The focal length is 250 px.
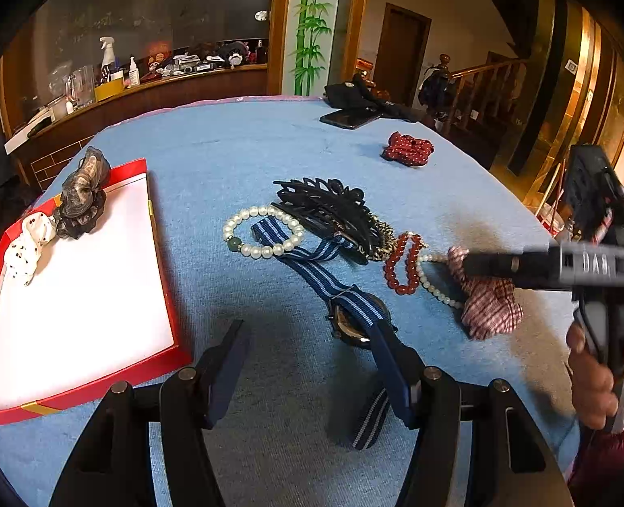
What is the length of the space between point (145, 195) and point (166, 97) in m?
0.60

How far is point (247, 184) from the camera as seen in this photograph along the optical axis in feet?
0.87

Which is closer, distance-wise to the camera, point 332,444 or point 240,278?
point 332,444

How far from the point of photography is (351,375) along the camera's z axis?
139 mm

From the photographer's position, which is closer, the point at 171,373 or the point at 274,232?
the point at 171,373

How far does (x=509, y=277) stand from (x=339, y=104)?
57.3 cm

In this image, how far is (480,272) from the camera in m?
0.15

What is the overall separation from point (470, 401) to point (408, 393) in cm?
2.4

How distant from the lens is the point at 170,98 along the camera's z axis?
0.57 m

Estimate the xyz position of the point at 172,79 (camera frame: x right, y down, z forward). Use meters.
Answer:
(-0.424, -0.540, 0.528)

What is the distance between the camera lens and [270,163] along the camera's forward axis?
0.998 ft

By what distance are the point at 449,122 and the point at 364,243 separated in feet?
10.15

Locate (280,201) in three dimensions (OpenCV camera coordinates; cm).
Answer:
(-3.2, -5.3, 25.0)

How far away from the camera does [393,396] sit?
7.5 centimetres

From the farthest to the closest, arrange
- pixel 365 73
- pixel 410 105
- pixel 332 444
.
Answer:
pixel 410 105, pixel 365 73, pixel 332 444

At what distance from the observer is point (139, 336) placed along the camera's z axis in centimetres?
13.3

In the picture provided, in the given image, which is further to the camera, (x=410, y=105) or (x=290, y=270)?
(x=410, y=105)

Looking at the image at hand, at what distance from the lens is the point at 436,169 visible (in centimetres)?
36.0

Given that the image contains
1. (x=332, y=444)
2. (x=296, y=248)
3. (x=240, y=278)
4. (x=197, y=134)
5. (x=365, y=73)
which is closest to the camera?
(x=332, y=444)

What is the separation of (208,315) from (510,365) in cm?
24.5

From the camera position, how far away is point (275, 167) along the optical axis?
297 mm

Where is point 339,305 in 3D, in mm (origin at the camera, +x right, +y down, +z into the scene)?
(18, 35, 162)

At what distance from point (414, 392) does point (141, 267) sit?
8.11 inches
